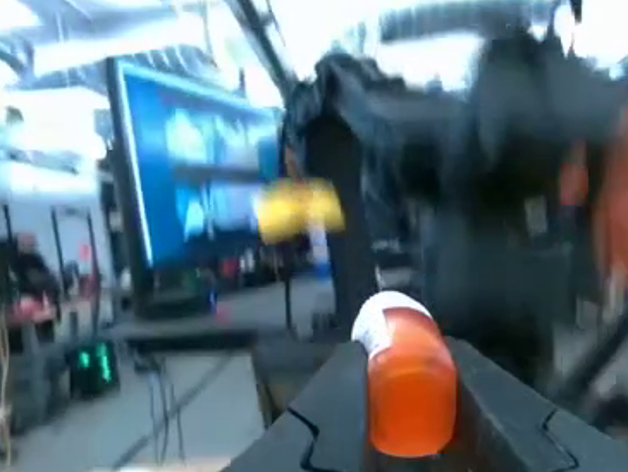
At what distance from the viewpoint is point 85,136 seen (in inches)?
190.54

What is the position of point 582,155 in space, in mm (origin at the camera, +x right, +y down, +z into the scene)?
(111, -33, 224)

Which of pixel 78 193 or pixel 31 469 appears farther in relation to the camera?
pixel 78 193

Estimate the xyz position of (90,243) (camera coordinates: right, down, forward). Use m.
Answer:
(-1.894, 0.071, 4.834)

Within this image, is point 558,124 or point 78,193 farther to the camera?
point 78,193

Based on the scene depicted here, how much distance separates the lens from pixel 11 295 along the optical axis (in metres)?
4.14

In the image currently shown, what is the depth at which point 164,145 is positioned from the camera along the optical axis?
1.17 metres

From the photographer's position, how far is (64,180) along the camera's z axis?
15.808 ft

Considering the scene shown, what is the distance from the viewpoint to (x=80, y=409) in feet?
13.64

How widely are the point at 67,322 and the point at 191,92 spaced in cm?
375.7

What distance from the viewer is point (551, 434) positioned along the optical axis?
0.06m

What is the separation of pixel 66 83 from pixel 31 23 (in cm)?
48.1

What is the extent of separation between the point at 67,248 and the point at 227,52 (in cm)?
209.2

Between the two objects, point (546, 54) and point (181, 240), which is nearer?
point (546, 54)

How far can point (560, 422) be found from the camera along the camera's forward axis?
0.07m

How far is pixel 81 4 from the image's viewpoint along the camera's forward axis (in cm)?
420.1

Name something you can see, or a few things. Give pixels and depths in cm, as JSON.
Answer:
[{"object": "orange bottle", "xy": [406, 383], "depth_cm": 8.6}]

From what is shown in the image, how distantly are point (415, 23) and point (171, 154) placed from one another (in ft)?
9.64
